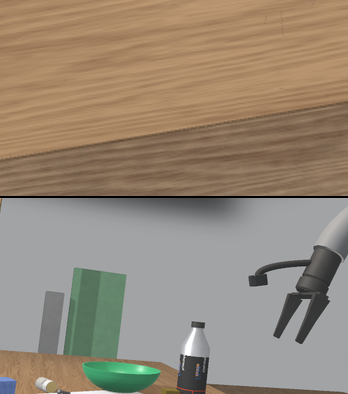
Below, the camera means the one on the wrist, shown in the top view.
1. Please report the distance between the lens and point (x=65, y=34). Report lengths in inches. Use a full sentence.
The distance between the lens and point (x=65, y=34) is 10.6 in.
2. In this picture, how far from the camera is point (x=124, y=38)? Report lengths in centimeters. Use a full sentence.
Point (x=124, y=38) appears at a camera distance of 27.1 cm.
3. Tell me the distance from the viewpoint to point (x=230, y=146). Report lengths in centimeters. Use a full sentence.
Measured from the camera, point (x=230, y=146) is 98.3 cm away.
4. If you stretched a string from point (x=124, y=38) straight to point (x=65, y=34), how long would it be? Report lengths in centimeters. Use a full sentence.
Measured point to point, point (x=124, y=38) and point (x=65, y=34) are 2.5 cm apart.
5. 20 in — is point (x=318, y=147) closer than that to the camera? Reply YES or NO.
NO
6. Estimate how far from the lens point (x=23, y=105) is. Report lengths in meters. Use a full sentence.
The distance from the camera to point (x=23, y=105) is 0.278 m.
